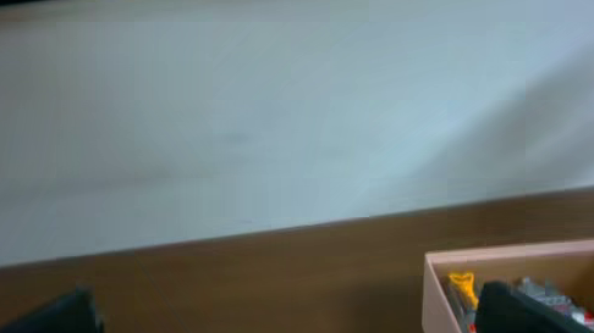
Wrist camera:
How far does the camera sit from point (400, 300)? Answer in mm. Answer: 494 millimetres.
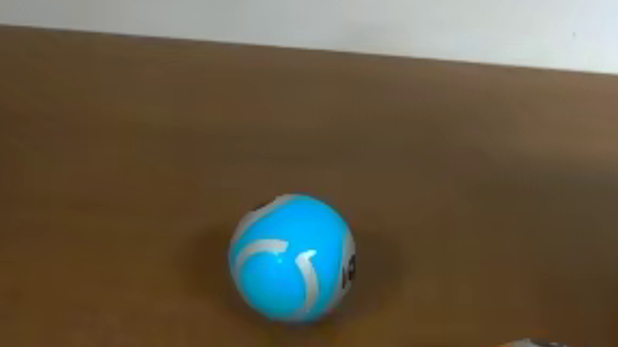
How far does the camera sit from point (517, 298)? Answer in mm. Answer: 366 millimetres.
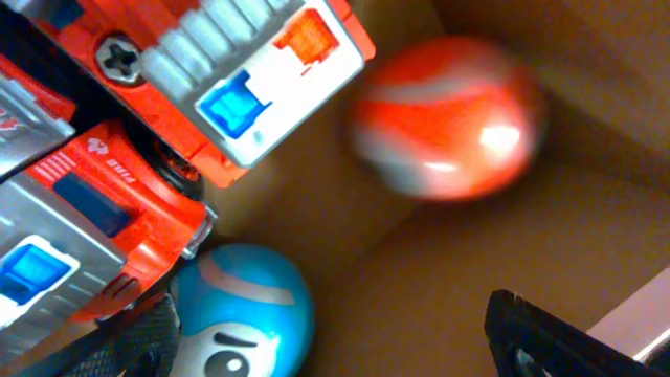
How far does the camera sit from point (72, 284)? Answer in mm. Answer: 71 millimetres.
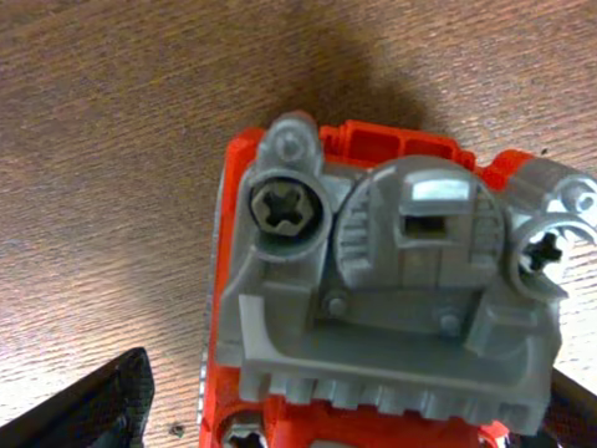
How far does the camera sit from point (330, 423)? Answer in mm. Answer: 69 millimetres.
